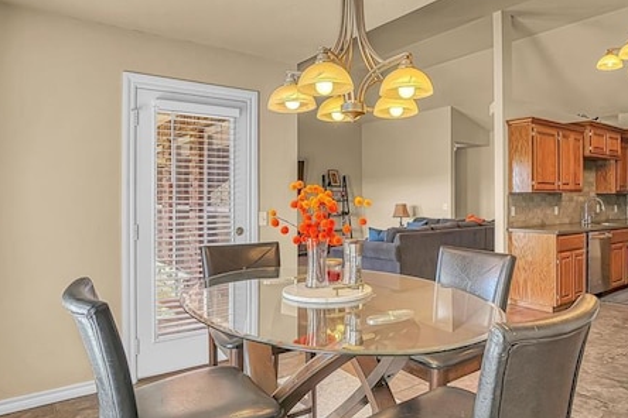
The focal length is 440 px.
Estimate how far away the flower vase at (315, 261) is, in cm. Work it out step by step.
Endpoints: (317, 240), (316, 288)
Physical span: about 23.0 cm
Span in pixels = sqrt((317 - 316)^2 + (288 - 240)^2) = 48 px
Depth = focal length * physical span / span in pixels = 440 * 23.0 / 48 = 210.8 cm
